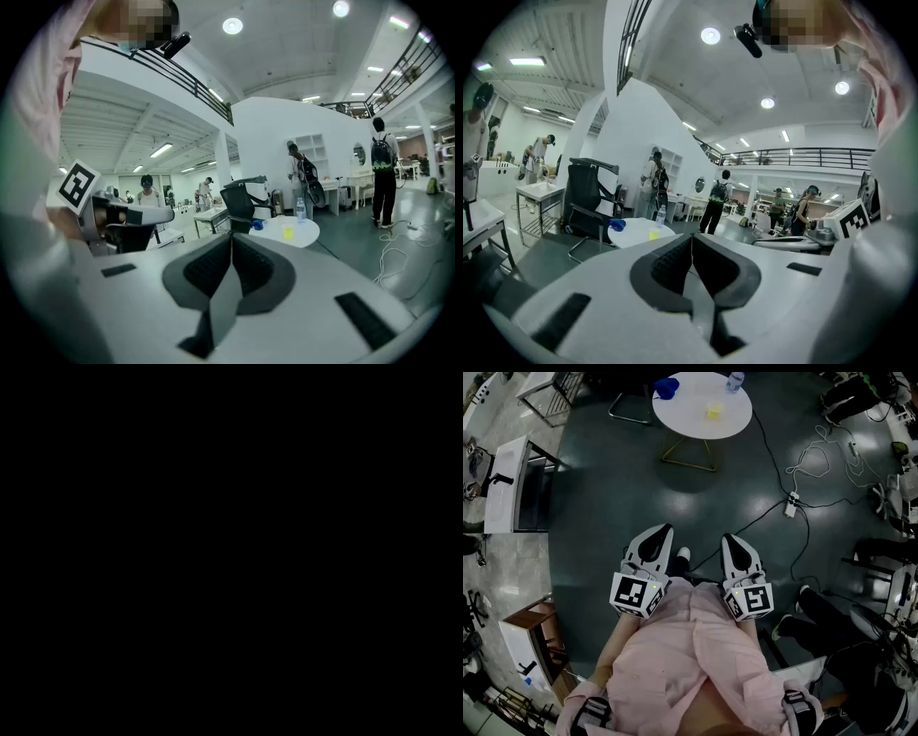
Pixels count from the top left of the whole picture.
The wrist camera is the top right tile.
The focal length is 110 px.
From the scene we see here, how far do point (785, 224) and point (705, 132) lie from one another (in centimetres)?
795.8

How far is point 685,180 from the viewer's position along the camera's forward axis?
3366 mm

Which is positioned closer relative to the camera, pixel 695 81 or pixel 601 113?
pixel 601 113

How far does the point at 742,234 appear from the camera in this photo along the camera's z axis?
302.4cm

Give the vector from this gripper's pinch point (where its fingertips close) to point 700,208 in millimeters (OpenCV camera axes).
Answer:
(349, 839, 3297)

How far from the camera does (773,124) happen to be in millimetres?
4218

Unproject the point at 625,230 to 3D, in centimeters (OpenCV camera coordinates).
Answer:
(-43.8, 33.2, 62.8)

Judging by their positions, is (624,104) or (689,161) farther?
(689,161)

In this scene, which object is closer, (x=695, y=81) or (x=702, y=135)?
(x=695, y=81)

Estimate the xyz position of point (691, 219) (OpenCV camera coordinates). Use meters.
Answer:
(0.056, 1.232, 3.346)

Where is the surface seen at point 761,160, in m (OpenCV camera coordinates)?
(3.743, -1.092, 4.897)

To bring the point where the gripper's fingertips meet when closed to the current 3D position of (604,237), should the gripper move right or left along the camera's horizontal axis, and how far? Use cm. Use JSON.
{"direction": "left", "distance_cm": 75.2}

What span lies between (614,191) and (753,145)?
8080 millimetres

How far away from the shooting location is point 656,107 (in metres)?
2.612

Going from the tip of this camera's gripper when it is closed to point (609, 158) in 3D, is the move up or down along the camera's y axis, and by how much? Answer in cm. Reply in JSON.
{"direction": "up", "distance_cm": 60.2}

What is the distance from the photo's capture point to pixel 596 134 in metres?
3.362

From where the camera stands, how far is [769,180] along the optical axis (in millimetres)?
4477

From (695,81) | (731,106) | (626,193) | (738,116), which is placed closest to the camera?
(626,193)

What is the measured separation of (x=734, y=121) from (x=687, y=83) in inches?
139.31

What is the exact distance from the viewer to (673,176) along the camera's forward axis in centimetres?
297.6

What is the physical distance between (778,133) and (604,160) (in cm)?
786.4

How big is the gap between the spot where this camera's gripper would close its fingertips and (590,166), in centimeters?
153.7

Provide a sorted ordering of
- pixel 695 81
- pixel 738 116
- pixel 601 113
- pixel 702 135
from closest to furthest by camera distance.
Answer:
pixel 601 113
pixel 695 81
pixel 738 116
pixel 702 135

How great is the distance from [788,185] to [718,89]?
19.805 ft

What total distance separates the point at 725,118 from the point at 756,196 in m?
5.159

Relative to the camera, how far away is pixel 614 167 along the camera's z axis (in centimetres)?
131.3

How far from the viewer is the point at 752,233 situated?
2.159m
